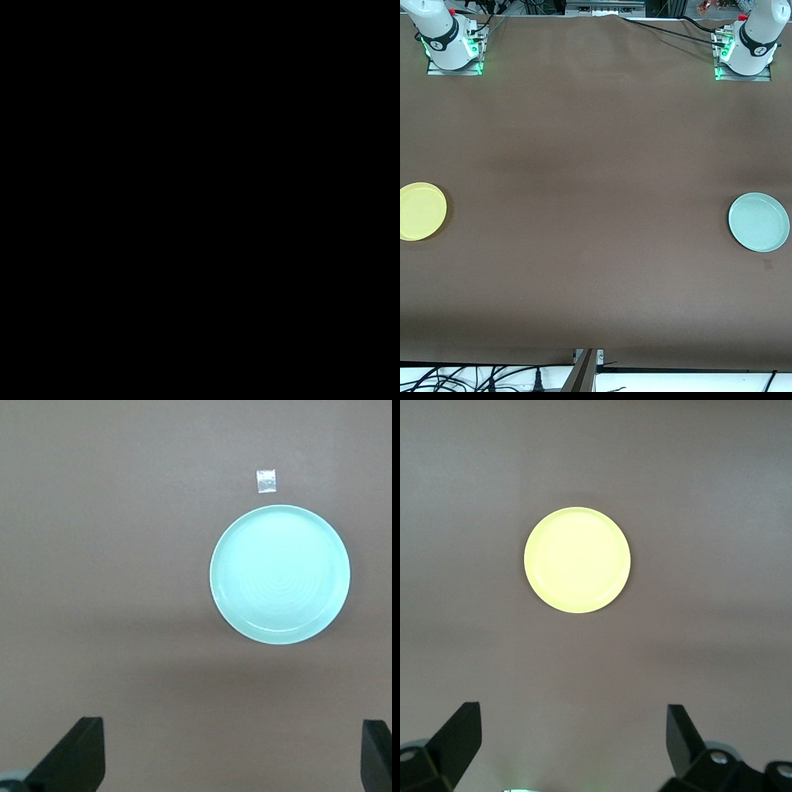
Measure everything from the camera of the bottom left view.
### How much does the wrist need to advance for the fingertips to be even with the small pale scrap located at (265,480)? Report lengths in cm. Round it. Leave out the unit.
43

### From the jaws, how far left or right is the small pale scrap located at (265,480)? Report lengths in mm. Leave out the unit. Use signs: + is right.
13

